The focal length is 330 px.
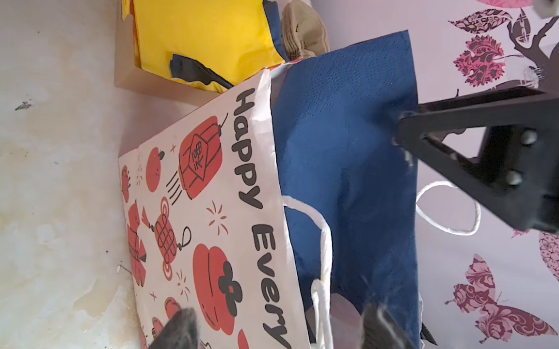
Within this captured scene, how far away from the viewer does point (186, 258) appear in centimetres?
25.0

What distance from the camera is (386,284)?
22.9cm

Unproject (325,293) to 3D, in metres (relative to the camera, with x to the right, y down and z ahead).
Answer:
(0.023, 0.055, 0.170)

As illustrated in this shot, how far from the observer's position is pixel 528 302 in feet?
2.160

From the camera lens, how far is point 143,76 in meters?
0.354

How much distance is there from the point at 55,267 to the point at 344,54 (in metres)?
0.319

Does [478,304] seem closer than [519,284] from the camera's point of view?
No

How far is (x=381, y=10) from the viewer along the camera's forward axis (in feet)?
2.229

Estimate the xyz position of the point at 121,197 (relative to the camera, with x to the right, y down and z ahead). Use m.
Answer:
(-0.177, 0.023, 0.367)

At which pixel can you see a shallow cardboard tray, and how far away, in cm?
(125,67), 35.3 cm

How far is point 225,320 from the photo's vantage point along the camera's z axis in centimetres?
22.3

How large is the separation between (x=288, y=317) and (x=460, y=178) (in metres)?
0.120

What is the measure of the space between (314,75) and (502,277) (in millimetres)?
674

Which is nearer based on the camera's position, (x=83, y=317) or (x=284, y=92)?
(x=284, y=92)

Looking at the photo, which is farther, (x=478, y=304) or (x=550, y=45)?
(x=478, y=304)

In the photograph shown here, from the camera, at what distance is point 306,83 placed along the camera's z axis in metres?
0.214

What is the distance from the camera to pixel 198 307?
9.70 inches

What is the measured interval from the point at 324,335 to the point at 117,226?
277 mm
